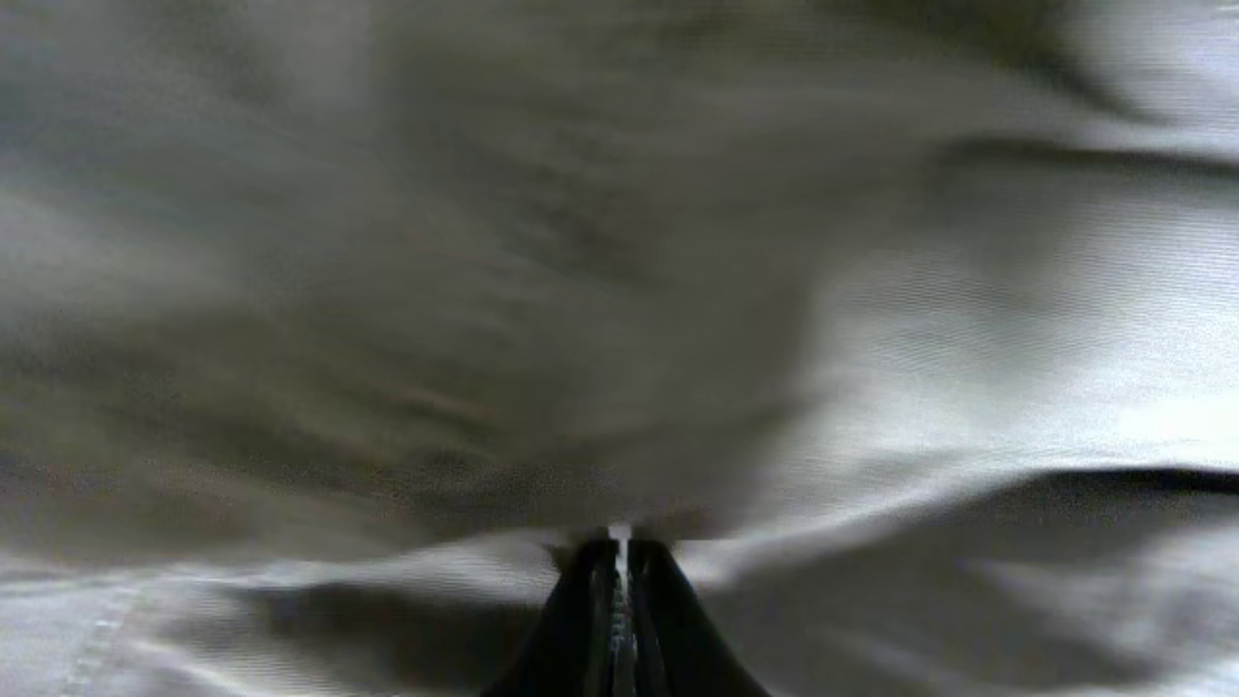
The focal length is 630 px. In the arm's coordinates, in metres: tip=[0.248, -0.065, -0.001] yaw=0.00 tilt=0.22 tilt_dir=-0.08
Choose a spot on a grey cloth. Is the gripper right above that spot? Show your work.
Grey cloth: pixel (777, 291)
Spot straight below the gripper: (607, 531)
Error right in the image ≈ 0.025 m
Error up in the image ≈ 0.040 m
Image right, in the arm's axes = (cos(yaw), sin(yaw)) = (cos(0.00), sin(0.00)) = (1.000, 0.000)
Image up, in the arm's axes = (-sin(yaw), cos(yaw)) = (0.000, 1.000)
Move = error right × image right + error up × image up = 0.025 × (1.000, 0.000) + 0.040 × (0.000, 1.000) = (0.025, 0.040) m
Goal = tip + move = (0.248, -0.065) + (0.025, 0.040) = (0.273, -0.025) m
Distance to move = √(0.025² + 0.040²) = 0.047 m
Lined up (within 0.02 m)? 0.047 ≥ 0.02, so no
